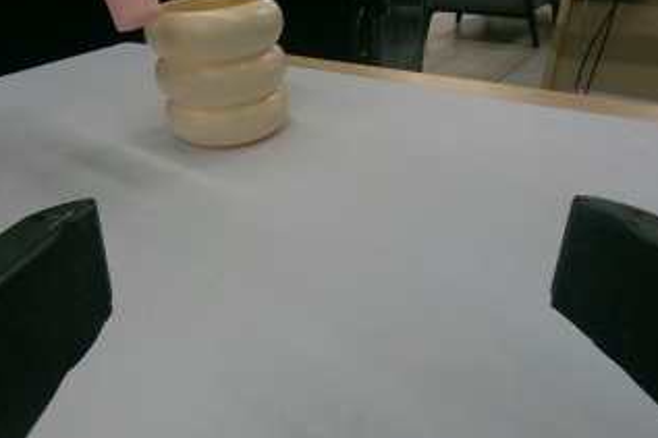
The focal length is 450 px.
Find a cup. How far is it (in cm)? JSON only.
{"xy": [221, 71], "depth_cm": 31.8}
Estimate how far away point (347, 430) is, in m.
0.156
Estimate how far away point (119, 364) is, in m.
0.188
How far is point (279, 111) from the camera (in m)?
0.356
